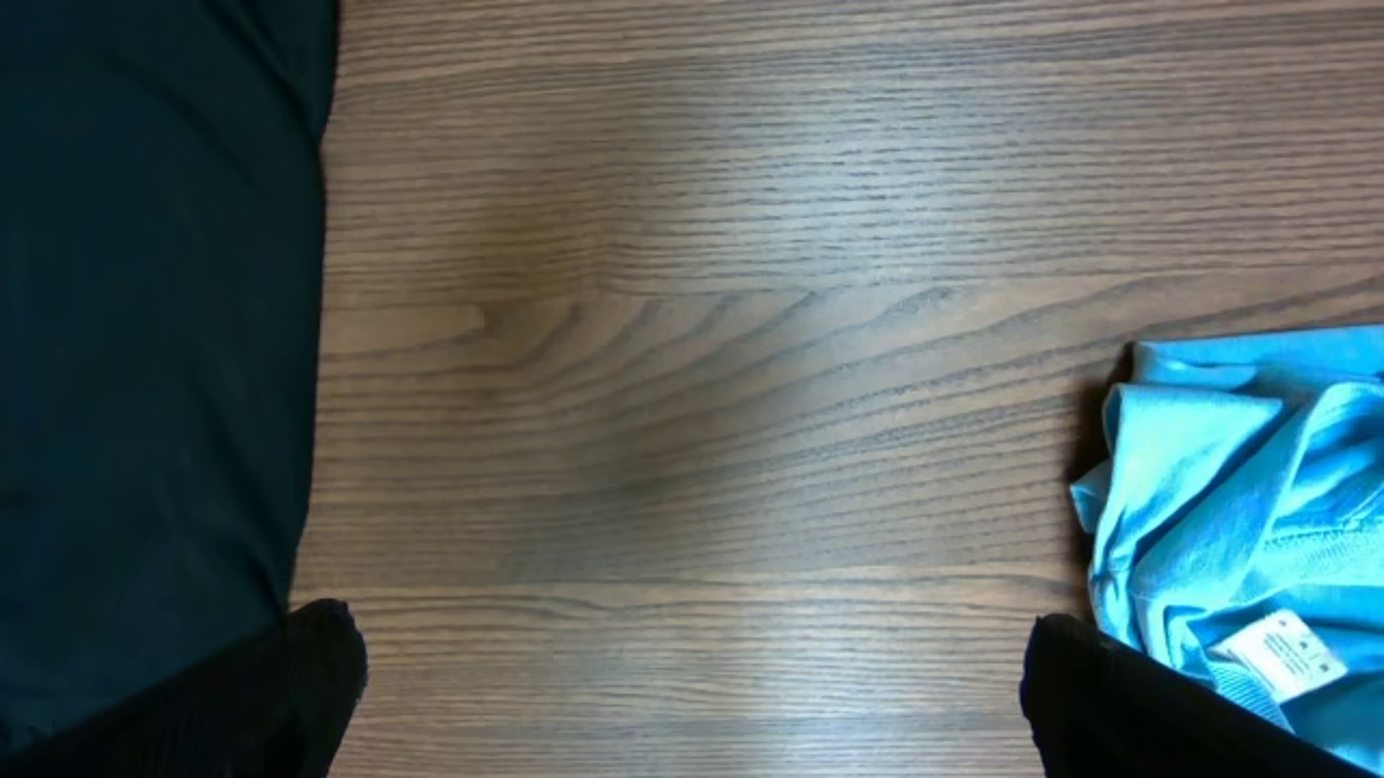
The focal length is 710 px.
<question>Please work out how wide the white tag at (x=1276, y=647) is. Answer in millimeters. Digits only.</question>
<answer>36</answer>
